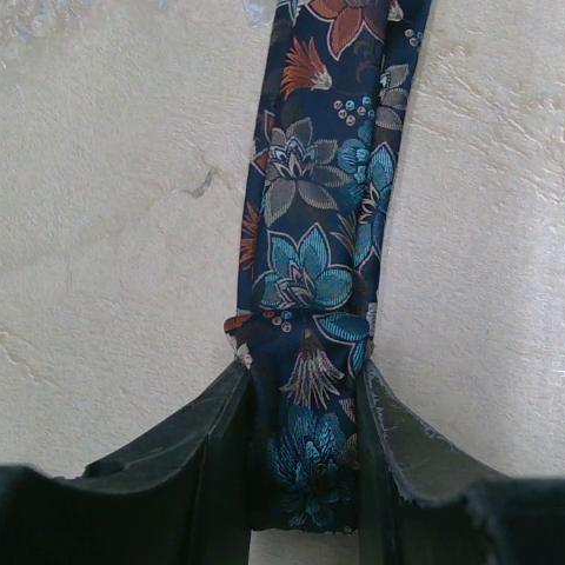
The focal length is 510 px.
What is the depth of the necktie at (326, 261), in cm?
15.7
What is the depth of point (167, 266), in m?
0.166
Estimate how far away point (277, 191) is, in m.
0.154
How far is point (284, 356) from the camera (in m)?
0.136
